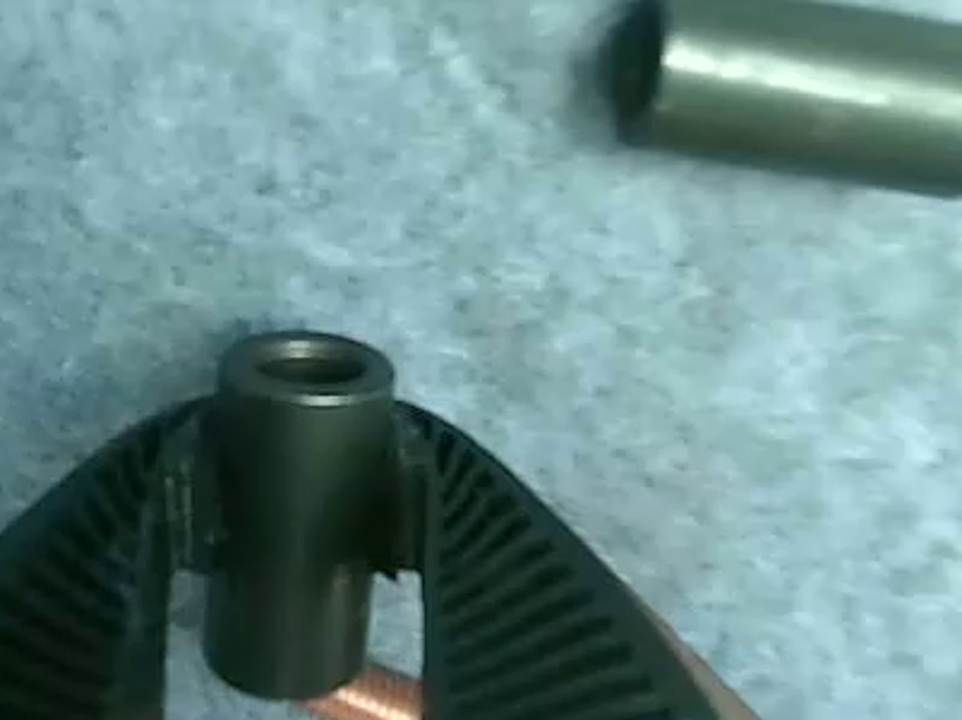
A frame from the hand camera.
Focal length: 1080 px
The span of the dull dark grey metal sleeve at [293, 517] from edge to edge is 1.6 centimetres.
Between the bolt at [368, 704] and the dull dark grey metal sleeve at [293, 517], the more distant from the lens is the bolt.
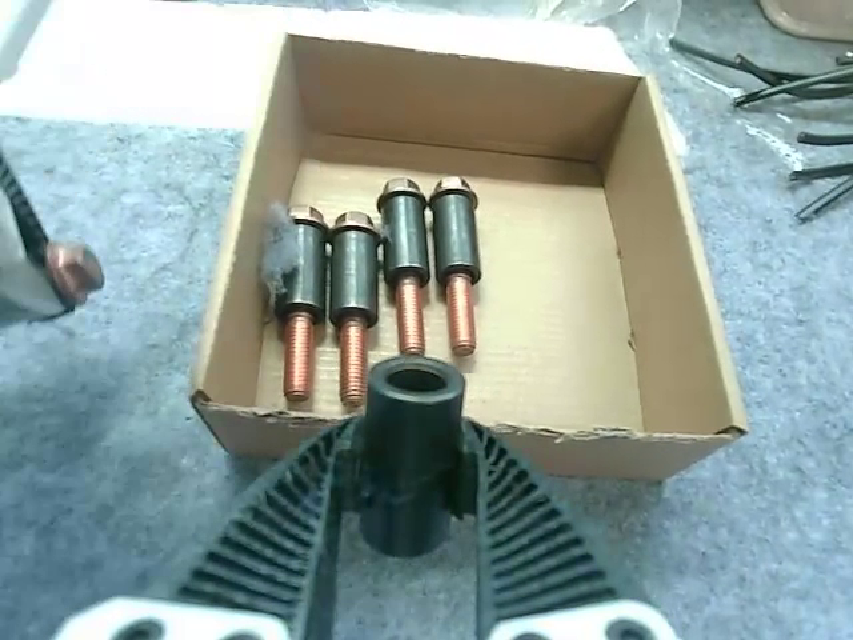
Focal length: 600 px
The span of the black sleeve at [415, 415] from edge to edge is 2.0 centimetres.
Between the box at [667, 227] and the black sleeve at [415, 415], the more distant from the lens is the box.
